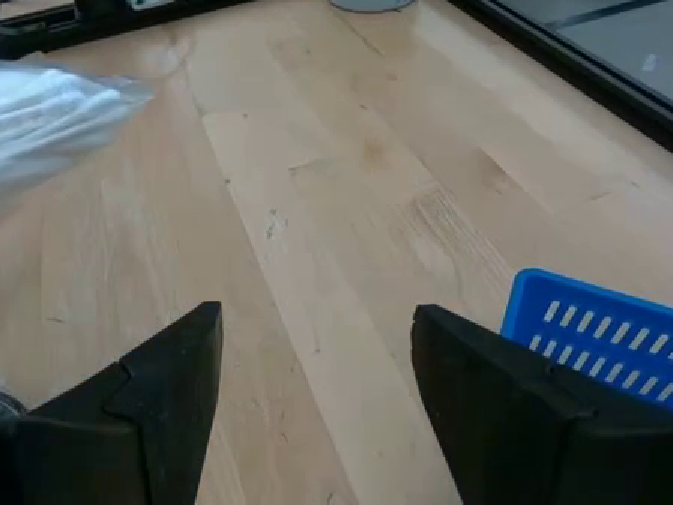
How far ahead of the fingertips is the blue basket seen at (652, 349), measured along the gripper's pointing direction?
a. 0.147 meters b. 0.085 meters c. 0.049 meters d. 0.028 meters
b
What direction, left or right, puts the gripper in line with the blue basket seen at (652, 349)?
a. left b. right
b
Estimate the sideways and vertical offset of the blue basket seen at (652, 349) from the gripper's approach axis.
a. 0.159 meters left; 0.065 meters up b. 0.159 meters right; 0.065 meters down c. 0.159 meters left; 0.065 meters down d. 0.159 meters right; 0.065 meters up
b
